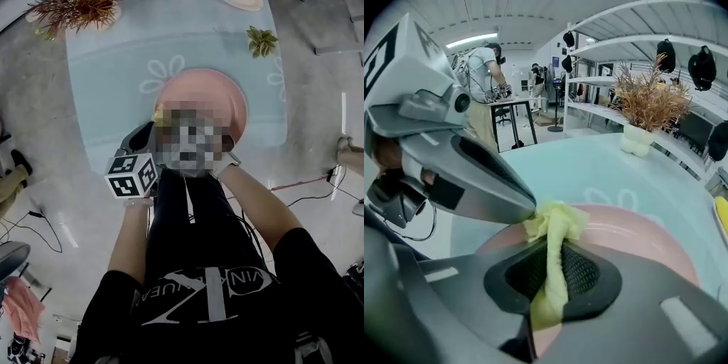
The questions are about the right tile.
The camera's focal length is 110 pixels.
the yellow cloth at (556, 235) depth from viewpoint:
94 mm
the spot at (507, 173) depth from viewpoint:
95 mm
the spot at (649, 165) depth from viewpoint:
220 mm
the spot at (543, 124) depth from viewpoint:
2627 mm
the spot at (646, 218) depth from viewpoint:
89 mm
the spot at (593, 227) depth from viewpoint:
111 mm
